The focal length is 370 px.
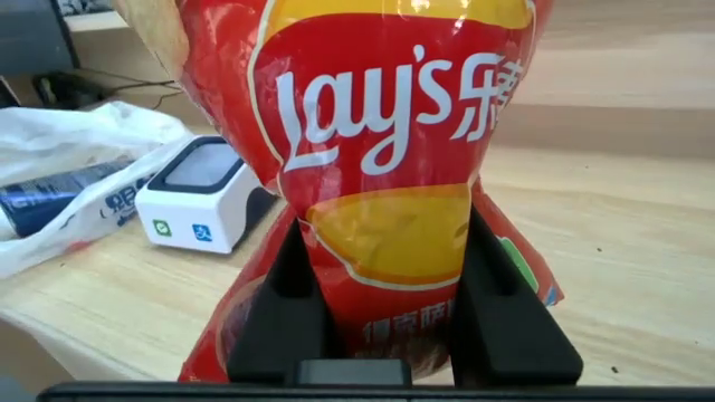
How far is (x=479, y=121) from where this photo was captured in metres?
0.069

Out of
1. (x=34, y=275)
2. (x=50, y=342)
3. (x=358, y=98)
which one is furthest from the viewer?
(x=34, y=275)

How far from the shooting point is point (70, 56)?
0.698 meters

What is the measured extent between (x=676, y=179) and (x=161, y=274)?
0.494m

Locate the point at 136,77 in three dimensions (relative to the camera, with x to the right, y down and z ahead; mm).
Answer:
(-522, -301, 860)

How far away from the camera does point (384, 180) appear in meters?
0.066

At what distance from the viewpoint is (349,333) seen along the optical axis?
8.0 centimetres

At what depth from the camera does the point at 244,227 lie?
0.356 m

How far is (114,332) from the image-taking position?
29.5 cm

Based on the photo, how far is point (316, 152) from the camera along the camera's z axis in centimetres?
6.6

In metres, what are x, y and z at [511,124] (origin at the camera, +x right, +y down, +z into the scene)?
(0.201, -0.105, 0.479)

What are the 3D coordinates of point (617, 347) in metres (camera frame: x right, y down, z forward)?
(0.163, 0.090, 0.229)

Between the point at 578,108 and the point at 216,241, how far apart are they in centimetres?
47.9

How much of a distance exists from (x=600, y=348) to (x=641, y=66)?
387 mm

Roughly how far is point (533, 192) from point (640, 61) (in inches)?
9.79

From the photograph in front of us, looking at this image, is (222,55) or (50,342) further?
(50,342)

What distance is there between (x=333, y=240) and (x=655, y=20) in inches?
20.83

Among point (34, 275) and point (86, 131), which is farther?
point (86, 131)

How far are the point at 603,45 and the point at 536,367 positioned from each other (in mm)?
518

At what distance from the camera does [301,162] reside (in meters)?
0.068

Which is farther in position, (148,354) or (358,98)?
(148,354)

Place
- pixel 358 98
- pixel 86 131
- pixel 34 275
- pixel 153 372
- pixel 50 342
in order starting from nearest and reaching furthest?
pixel 358 98, pixel 153 372, pixel 50 342, pixel 34 275, pixel 86 131

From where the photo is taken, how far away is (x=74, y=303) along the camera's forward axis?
0.329 m
